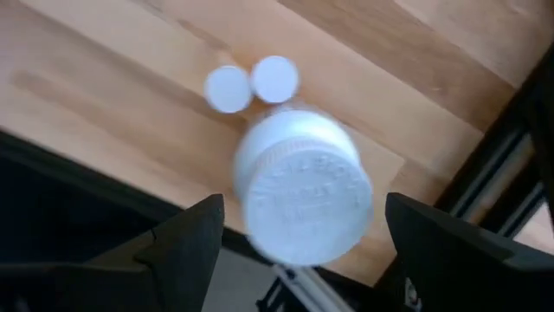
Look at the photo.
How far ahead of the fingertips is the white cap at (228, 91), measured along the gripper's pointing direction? approx. 6.7 centimeters
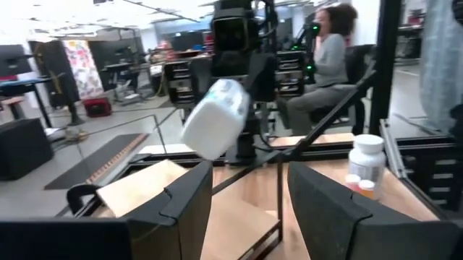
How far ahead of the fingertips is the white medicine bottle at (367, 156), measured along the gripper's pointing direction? approx. 32.0 centimeters
